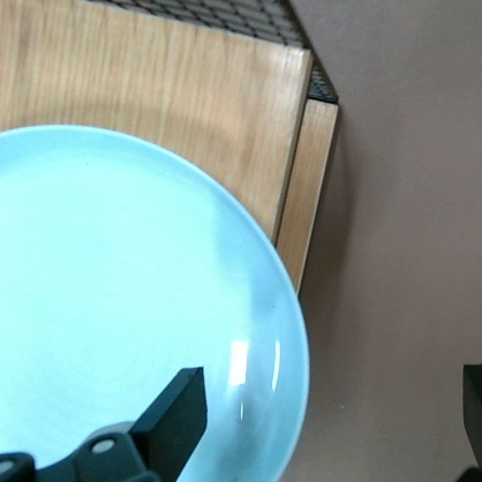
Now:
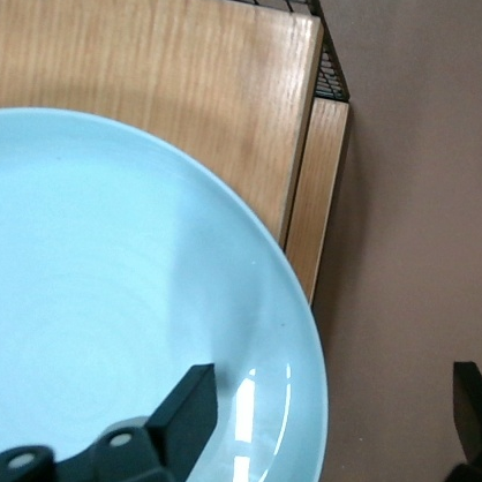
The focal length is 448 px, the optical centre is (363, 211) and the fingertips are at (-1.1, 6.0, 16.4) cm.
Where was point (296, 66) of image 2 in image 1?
[289, 91]
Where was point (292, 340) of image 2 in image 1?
[280, 320]
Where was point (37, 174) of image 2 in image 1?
[69, 178]
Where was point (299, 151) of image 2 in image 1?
[290, 161]
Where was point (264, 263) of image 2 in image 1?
[259, 256]
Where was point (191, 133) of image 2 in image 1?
[199, 145]
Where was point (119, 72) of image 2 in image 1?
[138, 91]
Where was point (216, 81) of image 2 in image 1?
[221, 101]
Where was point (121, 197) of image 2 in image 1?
[139, 199]
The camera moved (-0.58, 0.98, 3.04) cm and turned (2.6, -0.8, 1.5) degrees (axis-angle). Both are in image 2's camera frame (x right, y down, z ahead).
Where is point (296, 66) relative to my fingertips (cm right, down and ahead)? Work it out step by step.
Match in image 1: (289, 91)
Lens distortion: small
Corrected for the turn = (289, 91) rotated by (-2.6, 0.8, -1.5) degrees = (293, 115)
Shift in y = 115 − 66 = 49 px
Pixels from centre = 115 − 211 = -96 px
Depth = (focal length × move down − pixels from centre × move ahead) ÷ shift = (448 × 0.98 − (-96) × 3.04) ÷ 49 = (439.04 − (-291.84)) ÷ 49 = 730.88 ÷ 49 = 14.9 cm
Right of the camera = (x − centre x) × depth ÷ focal length = (296 − 363) × 14.9 ÷ 448 = -2.2 cm
Down from the camera = (y − centre y) × depth ÷ focal length = (66 − 211) × 14.9 ÷ 448 = -4.8 cm
Offset = (right, down, depth) − fingertips = (-2.2, -4.8, 14.9) − (-1.1, 6.0, 16.4) = (-1.1, -10.8, -1.5) cm
Between the fingers? no
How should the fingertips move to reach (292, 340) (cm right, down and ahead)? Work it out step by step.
Match in image 1: (280, 320)
Lens distortion: small
Corrected for the turn = (280, 320) rotated by (-2.6, 0.8, -1.5) degrees = (289, 344)
Shift in y = 344 − 340 = 4 px, too small to triangulate
Depth by eye ≈ 14.8 cm
Right of the camera = (x − centre x) × depth ÷ focal length = (292 − 363) × 14.8 ÷ 448 = -2.3 cm
Down from the camera = (y − centre y) × depth ÷ focal length = (340 − 211) × 14.8 ÷ 448 = 4.3 cm
Offset = (right, down, depth) − fingertips = (-2.3, 4.3, 14.8) − (-1.1, 6.0, 16.4) = (-1.2, -1.7, -1.6) cm
Between the fingers? no
